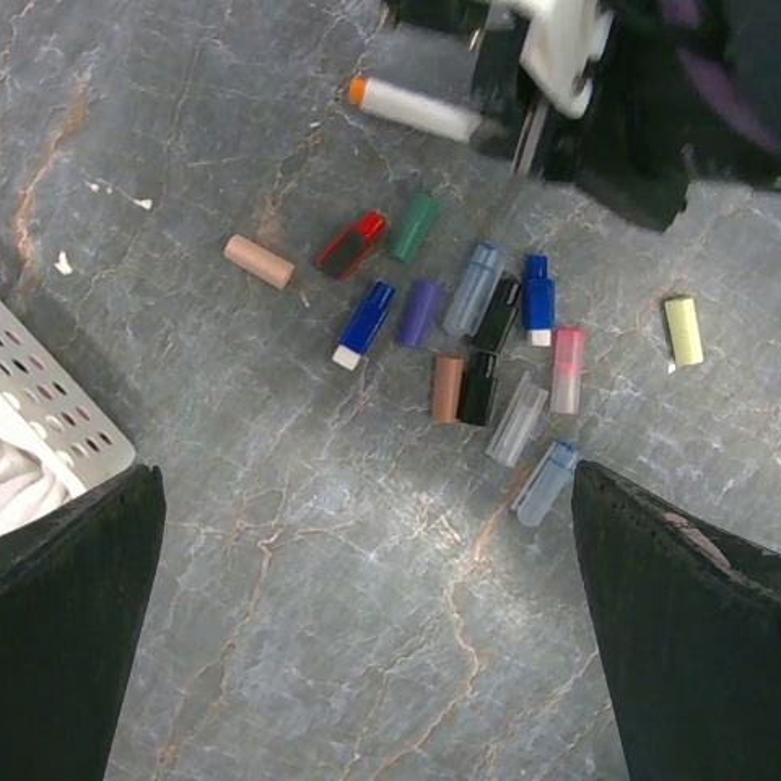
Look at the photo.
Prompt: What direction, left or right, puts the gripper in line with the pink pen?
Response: right

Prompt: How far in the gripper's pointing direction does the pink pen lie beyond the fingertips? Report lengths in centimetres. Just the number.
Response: 14.2

